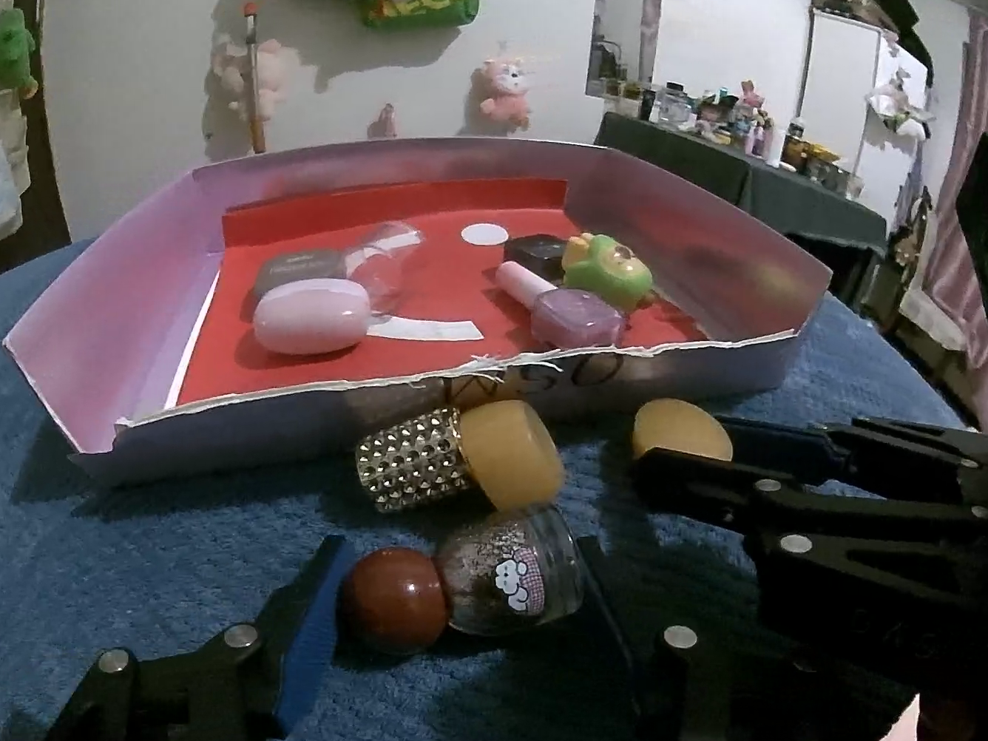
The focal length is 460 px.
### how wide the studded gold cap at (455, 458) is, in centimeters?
3.0 centimeters.

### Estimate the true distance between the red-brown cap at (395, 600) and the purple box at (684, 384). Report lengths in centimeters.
13.3 centimeters.

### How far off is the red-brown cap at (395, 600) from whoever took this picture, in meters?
0.096 meters.

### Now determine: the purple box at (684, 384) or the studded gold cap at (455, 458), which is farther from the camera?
The purple box.

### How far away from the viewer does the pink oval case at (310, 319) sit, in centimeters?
17.7 centimeters.

